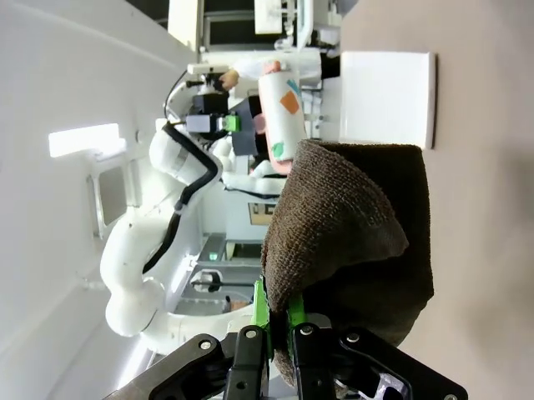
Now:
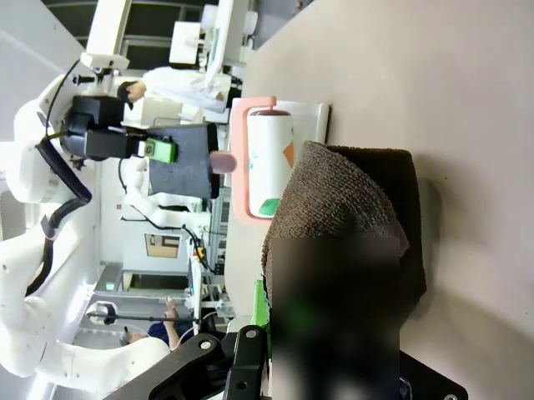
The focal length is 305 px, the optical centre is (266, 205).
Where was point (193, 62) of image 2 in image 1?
[279, 31]
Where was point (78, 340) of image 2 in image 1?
[180, 309]
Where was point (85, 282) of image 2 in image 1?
[188, 254]
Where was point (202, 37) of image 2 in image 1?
[284, 6]
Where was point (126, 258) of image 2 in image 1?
[229, 228]
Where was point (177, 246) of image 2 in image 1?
hidden
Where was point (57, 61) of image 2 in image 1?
[142, 46]
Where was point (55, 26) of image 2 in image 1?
[132, 14]
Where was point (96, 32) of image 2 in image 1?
[175, 14]
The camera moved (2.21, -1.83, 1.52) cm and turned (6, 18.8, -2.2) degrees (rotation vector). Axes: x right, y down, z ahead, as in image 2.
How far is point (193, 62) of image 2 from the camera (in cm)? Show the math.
Same point in image 1: (279, 31)
Lens distortion: too large to triangulate
Estimated depth ≈ 431.0 cm
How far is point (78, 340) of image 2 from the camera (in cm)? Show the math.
Same point in image 1: (180, 309)
Lens distortion: too large to triangulate
Estimated depth ≈ 334.7 cm
